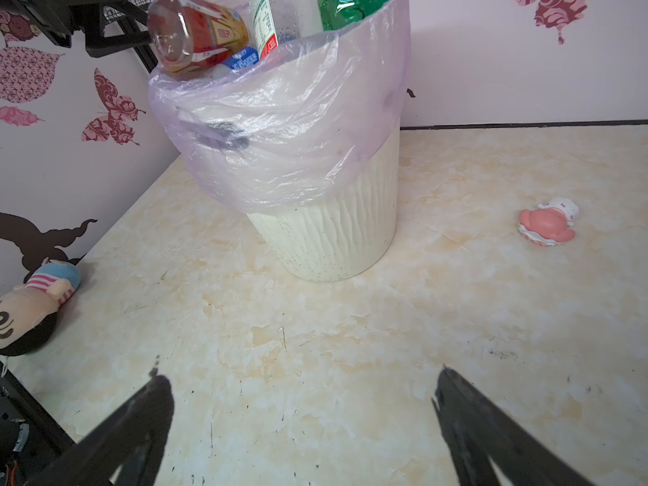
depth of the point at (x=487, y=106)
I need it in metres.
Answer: 0.569 metres
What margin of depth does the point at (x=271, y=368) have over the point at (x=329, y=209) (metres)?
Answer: 0.074 metres
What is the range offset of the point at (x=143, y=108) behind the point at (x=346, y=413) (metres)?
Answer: 0.432 metres
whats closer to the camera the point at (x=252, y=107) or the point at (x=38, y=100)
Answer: the point at (x=252, y=107)
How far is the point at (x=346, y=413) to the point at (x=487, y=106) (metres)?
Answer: 0.591 metres
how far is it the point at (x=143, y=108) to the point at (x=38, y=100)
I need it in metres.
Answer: 0.240 metres
